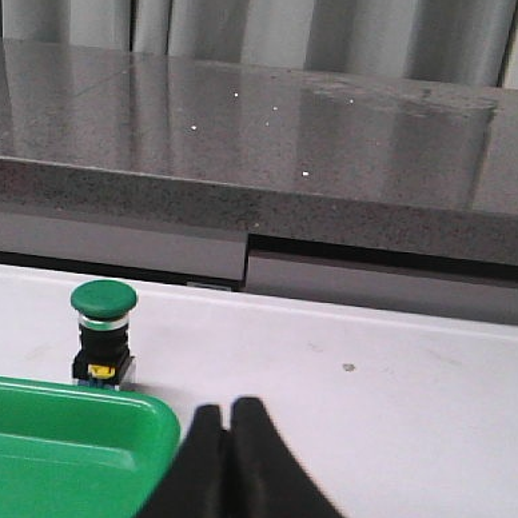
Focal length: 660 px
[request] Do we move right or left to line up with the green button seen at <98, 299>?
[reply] left
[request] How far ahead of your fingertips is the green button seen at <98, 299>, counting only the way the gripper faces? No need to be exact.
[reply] 10 inches
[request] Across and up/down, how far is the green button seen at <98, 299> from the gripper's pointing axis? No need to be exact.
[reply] left: 3 inches; down: 3 inches
